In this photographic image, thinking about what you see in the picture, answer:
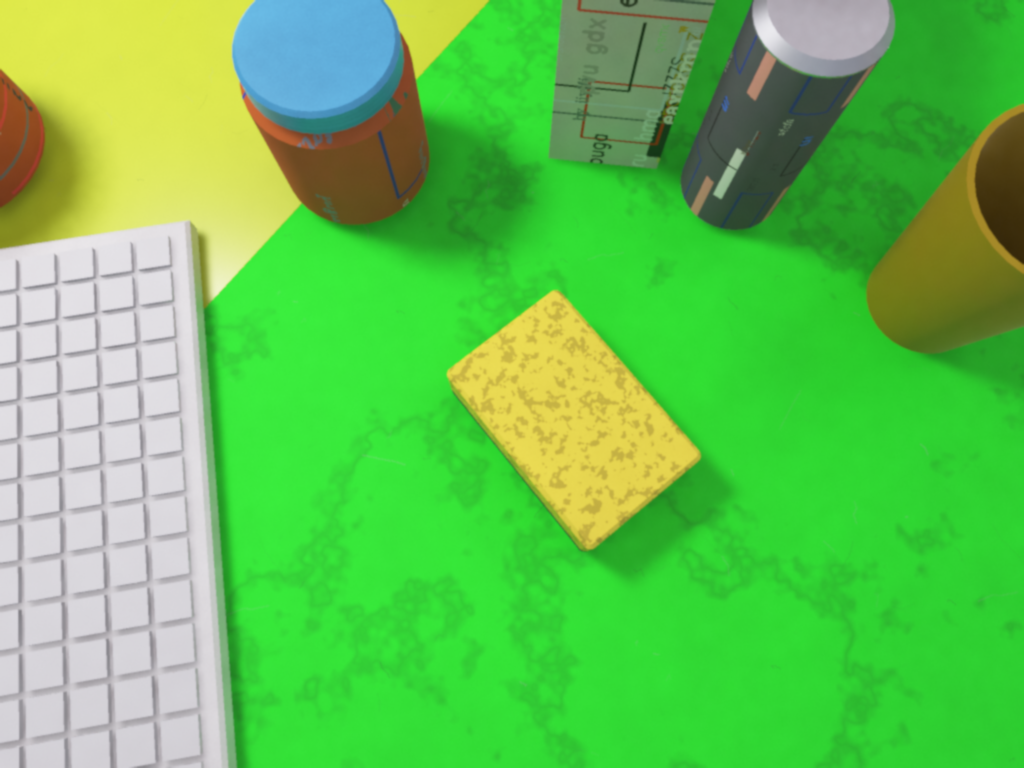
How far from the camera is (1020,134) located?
0.311 m

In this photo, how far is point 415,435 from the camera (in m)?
0.376

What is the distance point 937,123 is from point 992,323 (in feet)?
0.512

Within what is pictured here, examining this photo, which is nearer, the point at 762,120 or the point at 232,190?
the point at 762,120

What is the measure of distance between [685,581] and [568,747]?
9.1 cm

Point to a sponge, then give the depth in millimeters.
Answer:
(571, 420), 345 millimeters

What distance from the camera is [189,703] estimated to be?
1.079 ft

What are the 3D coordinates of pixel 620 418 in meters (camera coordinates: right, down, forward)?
(0.049, 0.016, 0.346)

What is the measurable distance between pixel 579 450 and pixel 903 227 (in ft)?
0.722

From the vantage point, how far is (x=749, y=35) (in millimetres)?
289

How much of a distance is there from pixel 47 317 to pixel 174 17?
19.2cm

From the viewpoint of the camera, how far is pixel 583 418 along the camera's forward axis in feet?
1.134

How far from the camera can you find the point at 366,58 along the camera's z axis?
1.040ft

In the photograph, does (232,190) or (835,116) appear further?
(232,190)

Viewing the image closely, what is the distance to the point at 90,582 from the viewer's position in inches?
13.45

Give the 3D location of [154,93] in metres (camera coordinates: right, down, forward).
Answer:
(-0.199, -0.162, 0.425)

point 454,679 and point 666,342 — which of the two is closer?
point 454,679

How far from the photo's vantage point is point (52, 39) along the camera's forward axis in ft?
1.422
